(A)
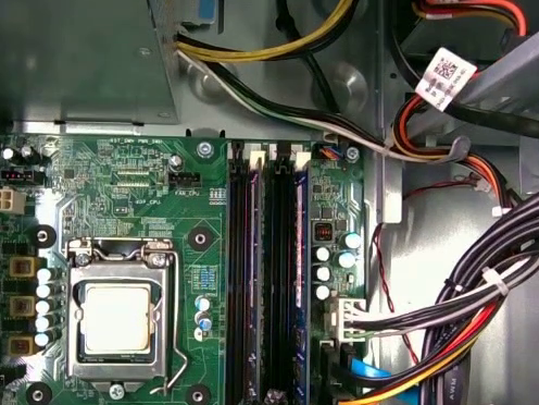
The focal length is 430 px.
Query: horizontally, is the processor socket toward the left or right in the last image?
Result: left
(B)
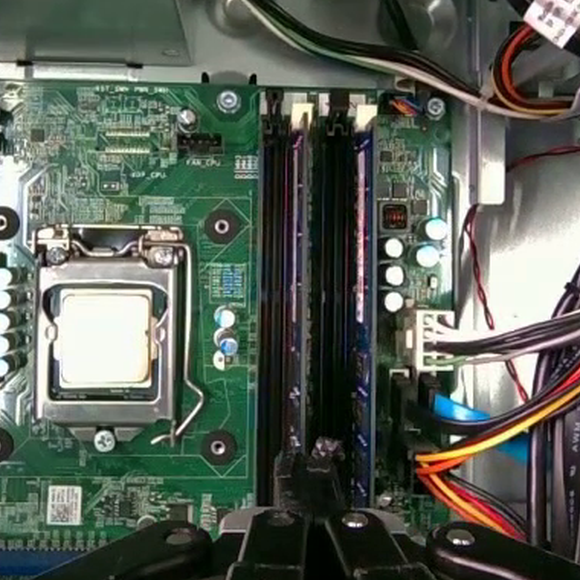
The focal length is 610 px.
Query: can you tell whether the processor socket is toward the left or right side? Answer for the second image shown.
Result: left
